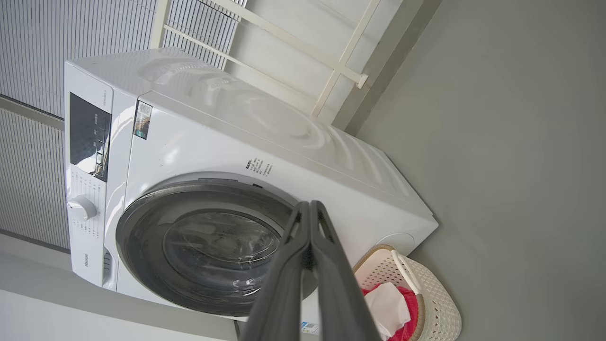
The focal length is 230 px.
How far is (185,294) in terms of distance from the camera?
0.613 m

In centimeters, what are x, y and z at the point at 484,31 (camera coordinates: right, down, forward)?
(54.6, -40.7, 65.7)

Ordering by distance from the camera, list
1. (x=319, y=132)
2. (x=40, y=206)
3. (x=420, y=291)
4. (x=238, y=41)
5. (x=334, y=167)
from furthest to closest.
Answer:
(x=40, y=206) > (x=238, y=41) > (x=319, y=132) > (x=334, y=167) > (x=420, y=291)

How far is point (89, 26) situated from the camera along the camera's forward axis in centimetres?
102.1

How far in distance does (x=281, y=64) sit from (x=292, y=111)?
57.2cm

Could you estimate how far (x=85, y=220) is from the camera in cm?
51.3

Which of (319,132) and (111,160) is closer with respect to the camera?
(111,160)

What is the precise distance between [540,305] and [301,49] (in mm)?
1120

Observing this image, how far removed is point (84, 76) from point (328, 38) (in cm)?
103.9

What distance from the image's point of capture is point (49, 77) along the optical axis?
1121 millimetres

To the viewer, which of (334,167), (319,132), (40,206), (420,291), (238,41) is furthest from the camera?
(40,206)

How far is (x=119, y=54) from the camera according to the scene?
497 millimetres

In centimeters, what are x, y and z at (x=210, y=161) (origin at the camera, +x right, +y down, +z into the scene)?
(-17.0, -1.3, 44.4)

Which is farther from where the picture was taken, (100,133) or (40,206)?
(40,206)

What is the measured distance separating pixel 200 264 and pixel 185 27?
1053 mm

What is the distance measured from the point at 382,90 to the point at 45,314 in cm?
241.5

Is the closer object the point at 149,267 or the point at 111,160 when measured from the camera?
the point at 111,160

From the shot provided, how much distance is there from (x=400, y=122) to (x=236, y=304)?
0.838m

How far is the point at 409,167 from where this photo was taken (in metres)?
0.753

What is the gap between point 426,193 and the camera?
0.641 m

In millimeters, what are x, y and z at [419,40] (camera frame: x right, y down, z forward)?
(526, -561, 1001)

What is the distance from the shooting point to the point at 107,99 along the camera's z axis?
391 millimetres

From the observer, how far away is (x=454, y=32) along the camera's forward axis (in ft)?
2.605
